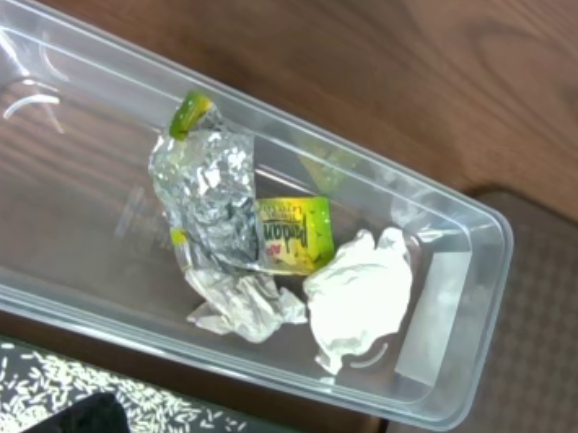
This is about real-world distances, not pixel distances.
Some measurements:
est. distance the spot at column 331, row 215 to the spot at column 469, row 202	11 cm
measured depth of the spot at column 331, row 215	38 cm
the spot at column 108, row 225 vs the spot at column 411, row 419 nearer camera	The spot at column 411, row 419
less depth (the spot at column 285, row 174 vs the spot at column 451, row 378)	The spot at column 451, row 378
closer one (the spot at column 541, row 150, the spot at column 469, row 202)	The spot at column 469, row 202
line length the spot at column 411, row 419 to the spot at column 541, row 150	27 cm
